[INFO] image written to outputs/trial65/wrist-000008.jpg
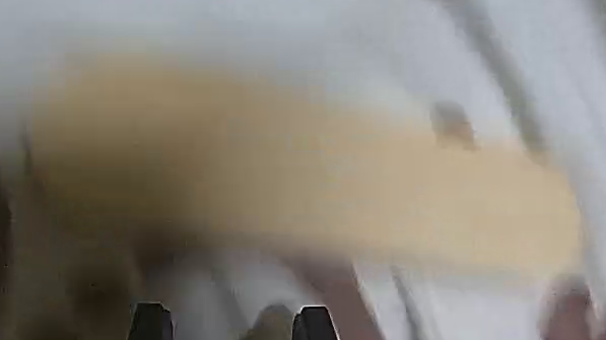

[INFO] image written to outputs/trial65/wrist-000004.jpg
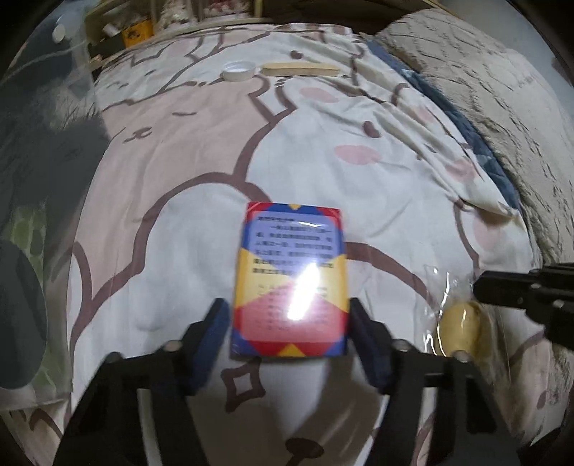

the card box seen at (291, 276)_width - 5.9 centimetres.
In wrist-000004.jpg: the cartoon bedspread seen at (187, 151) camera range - 17.2 centimetres.
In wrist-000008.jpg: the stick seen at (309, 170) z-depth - 14.4 centimetres.
